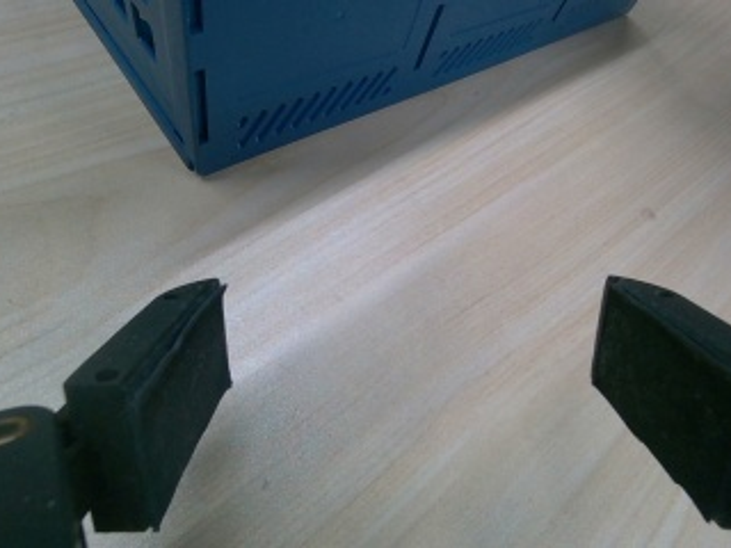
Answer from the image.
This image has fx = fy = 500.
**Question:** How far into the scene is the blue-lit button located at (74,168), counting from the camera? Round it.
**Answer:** not in view

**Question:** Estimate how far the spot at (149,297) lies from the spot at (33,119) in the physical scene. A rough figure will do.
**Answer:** roughly 71 mm

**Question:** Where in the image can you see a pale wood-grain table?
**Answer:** (471,206)

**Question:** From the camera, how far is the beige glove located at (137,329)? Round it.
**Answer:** not visible

